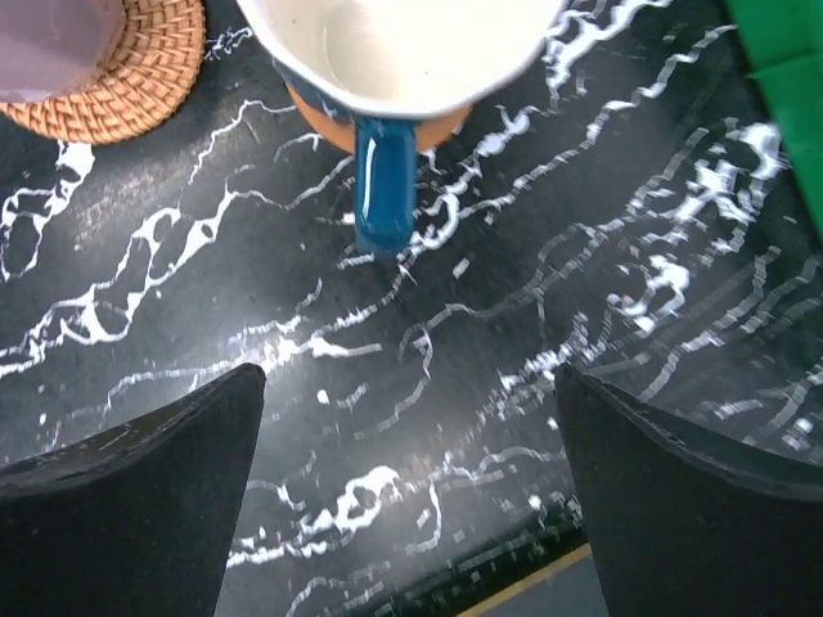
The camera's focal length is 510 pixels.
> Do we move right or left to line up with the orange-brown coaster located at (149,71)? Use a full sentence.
Horizontally, the orange-brown coaster located at (149,71) is offset from the gripper to the left.
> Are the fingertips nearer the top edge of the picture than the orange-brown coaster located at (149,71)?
No.
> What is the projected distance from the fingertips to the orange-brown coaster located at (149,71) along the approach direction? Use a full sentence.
Measured along the approach axis, the fingertips are short of the orange-brown coaster located at (149,71) by 5.2 inches.
